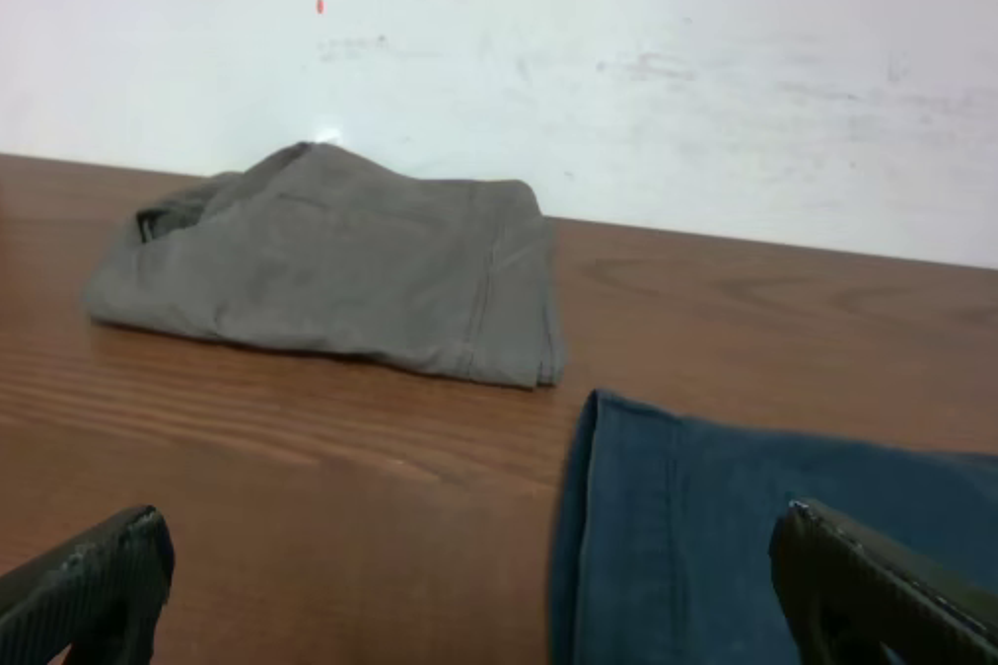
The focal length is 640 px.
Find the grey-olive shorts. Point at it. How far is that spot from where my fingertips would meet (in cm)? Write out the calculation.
Where the fingertips would meet: at (467, 537), depth ≈ 9.5 cm
Grey-olive shorts: at (334, 259), depth ≈ 43.6 cm
Forward = object depth - fingertip depth = 43.6 - 9.5 = 34.1 cm
Right of the fingertips ≈ -9.4 cm
Down from the fingertips ≈ -6.9 cm
Distance = √(forward² + right² + down²) = √(34.1² + (-9.4)² + (-6.9)²) = 36.0 cm
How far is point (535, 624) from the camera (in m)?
0.26
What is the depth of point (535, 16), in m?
0.51
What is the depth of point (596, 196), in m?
0.59
